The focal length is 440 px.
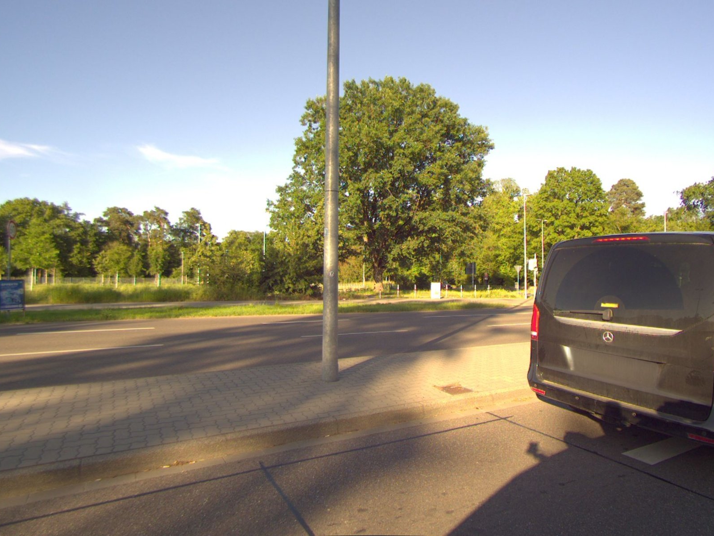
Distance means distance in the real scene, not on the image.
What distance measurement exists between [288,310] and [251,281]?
9.92m

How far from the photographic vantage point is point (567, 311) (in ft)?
12.6

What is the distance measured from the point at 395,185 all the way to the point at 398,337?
32.2 m

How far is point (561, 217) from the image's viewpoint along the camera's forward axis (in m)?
74.4

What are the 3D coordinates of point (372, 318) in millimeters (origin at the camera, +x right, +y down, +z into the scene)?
(484, 1539, 13867)

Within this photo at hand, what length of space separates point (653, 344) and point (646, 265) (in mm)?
601

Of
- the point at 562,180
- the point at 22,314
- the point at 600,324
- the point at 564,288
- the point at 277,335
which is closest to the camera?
the point at 600,324

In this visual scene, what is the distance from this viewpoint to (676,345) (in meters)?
3.09

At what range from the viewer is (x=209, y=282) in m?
25.5

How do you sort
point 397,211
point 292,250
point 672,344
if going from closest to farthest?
1. point 672,344
2. point 292,250
3. point 397,211

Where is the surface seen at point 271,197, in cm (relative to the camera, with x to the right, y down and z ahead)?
(-859, -679, 4467)

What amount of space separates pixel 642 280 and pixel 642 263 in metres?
0.14

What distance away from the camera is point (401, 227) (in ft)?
166

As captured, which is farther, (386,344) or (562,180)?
(562,180)

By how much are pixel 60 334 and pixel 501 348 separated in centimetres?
942

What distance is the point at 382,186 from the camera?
3713 cm

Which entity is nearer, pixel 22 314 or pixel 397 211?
pixel 22 314

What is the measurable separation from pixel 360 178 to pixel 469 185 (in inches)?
411

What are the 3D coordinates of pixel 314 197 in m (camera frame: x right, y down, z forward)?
(-3.59, -5.77, 37.53)

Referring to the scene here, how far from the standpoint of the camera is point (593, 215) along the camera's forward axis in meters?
72.7

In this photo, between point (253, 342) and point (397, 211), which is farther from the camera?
point (397, 211)

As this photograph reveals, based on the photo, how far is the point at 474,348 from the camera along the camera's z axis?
7.52 meters

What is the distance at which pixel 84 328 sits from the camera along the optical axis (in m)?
10.9
